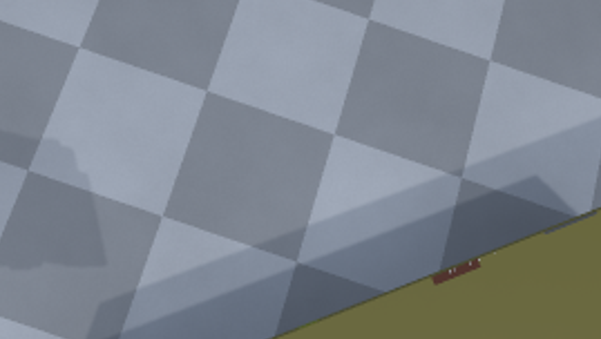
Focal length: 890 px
As far as I can tell, point [269, 56] is 31 cm from the camera.
Point [582, 161] appears at a camera distance of 32 cm.
From where the picture was taken, point [229, 333] is about 28 cm away.
The camera depth at point [307, 123] is 30 cm.
